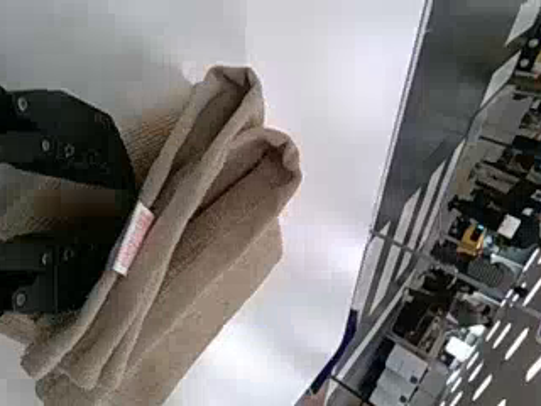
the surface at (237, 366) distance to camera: 0.45 meters.
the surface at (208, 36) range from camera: 0.22 meters.
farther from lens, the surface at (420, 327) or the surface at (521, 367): The surface at (420, 327).
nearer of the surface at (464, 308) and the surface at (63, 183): The surface at (63, 183).
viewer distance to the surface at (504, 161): 7.12 meters.
